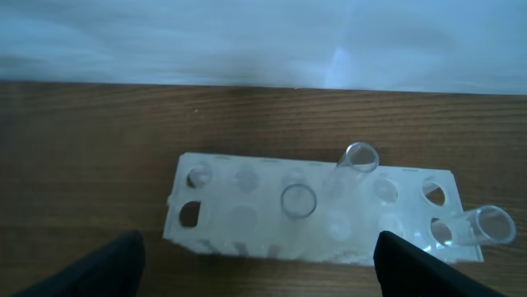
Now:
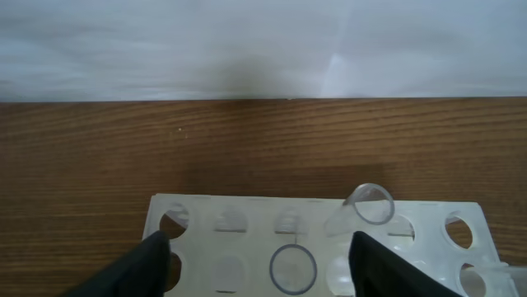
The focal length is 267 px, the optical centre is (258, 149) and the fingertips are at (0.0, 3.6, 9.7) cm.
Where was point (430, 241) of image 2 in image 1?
[409, 199]
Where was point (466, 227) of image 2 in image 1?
[441, 192]
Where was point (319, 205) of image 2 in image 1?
[319, 167]
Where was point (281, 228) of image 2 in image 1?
[288, 183]
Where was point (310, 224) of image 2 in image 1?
[312, 182]
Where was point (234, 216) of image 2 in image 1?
[249, 174]
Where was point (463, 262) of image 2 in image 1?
[433, 216]
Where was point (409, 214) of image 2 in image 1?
[393, 178]
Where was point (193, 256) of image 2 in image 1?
[214, 203]
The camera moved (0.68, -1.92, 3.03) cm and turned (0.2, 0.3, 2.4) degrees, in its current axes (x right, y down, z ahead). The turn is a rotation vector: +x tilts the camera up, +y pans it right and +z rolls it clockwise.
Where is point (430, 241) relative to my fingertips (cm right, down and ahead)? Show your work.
In image 1: (409, 199)
Lens distortion: small
Corrected for the turn = (409, 199) rotated by (-0.2, -0.3, -2.4) degrees = (409, 193)
Parallax in y = 193 - 241 = -48 px
Pixels from centre = 193 - 149 = 44 px
Depth = (focal length * move down - pixels from centre * move ahead) / parallax = (267 * (-1.92) - 44 * 3.03) / (-48) = (-512.64 - 133.32) / (-48) = -645.96 / (-48) = 13.5 cm
Right of the camera = (x - centre x) * depth / focal length = (430 - 258) * 13.5 / 267 = 8.7 cm
Down from the camera = (y - centre y) * depth / focal length = (241 - 149) * 13.5 / 267 = 4.7 cm
From the fingertips = (right, down, depth) - fingertips = (8.7, 4.7, 13.5) - (0.0, 3.6, 9.7) = (8.7, 1.1, 3.8) cm
Is that point where the fingertips would close? no
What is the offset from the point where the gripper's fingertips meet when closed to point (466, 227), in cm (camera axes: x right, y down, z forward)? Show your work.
In image 1: (441, 192)
Lens distortion: small
Corrected for the turn = (441, 192) rotated by (-0.2, -0.3, -2.4) degrees = (441, 185)
Parallax in y = 185 - 227 = -42 px
Pixels from centre = 185 - 149 = 36 px
Depth = (focal length * move down - pixels from centre * move ahead) / parallax = (267 * (-1.92) - 36 * 3.03) / (-42) = (-512.64 - 109.08) / (-42) = -621.72 / (-42) = 14.8 cm
Right of the camera = (x - centre x) * depth / focal length = (466 - 258) * 14.8 / 267 = 11.5 cm
Down from the camera = (y - centre y) * depth / focal length = (227 - 149) * 14.8 / 267 = 4.3 cm
From the fingertips = (right, down, depth) - fingertips = (11.5, 4.3, 14.8) - (0.0, 3.6, 9.7) = (11.5, 0.7, 5.1) cm
Is that point where the fingertips would close? no
